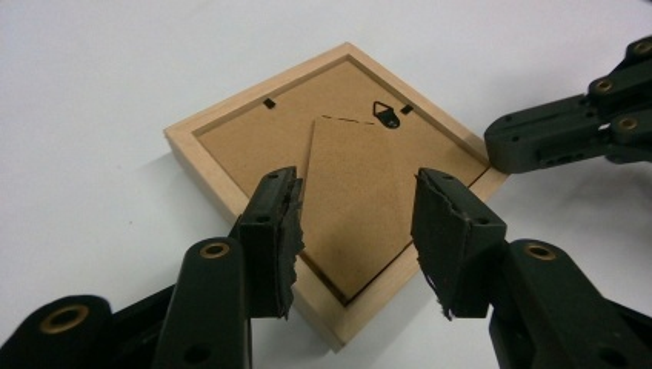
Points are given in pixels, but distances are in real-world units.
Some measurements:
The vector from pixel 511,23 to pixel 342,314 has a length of 30.3 cm.
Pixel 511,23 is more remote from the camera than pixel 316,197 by 15.3 cm.
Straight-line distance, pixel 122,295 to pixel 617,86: 21.7 cm.
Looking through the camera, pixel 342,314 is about 11.6 cm away.
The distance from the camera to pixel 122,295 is 14.0 cm.
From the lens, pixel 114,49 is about 22.1 cm away.
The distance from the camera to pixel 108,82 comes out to 20.5 cm.
